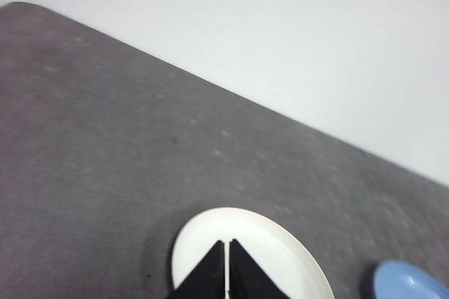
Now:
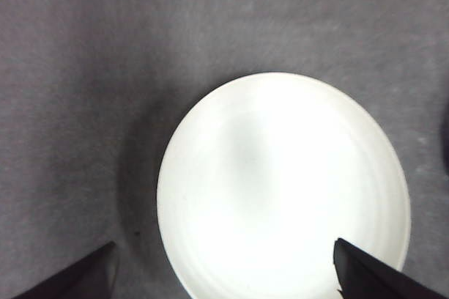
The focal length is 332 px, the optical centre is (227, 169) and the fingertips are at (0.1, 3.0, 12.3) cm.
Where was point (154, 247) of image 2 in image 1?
[157, 288]
